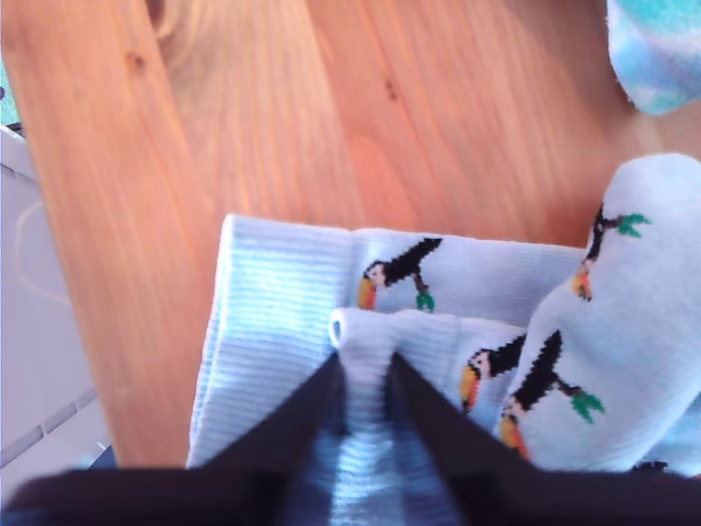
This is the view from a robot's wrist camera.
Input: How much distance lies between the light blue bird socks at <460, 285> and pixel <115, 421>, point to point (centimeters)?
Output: 10.1
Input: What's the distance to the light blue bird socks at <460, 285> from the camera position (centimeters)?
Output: 13.1
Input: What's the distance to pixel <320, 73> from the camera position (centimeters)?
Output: 14.4
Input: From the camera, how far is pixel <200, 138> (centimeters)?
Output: 14.1
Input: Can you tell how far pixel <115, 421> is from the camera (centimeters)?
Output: 13.6
